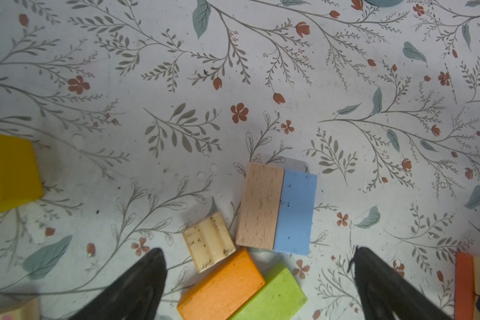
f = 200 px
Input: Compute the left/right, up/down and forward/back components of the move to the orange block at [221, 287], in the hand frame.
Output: In the tool frame, the orange block at [221, 287] is offset from the fingertips by 28mm to the left, 63mm down and 25mm forward.
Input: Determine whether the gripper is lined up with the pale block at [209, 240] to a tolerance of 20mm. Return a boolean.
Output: False
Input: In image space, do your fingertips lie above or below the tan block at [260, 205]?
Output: The fingertips appear below the tan block at [260, 205] in the frame.
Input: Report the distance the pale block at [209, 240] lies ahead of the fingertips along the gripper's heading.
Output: Along the gripper's pointing direction, the pale block at [209, 240] lies ahead of the fingertips by 42mm.
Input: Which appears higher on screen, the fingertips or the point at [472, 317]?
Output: The fingertips are higher in the picture.
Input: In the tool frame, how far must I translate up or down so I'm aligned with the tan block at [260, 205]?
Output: The up/down offset of the tan block at [260, 205] from the tool axis, in the tool frame, is 23mm down.
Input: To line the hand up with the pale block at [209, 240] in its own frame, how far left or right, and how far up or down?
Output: To center the pale block at [209, 240] on the tool axis, the gripper moves 37mm to the left and 37mm down.
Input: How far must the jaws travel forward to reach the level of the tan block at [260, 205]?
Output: The forward offset of the tan block at [260, 205] from the gripper's fingertips along the gripper's axis is 60mm.
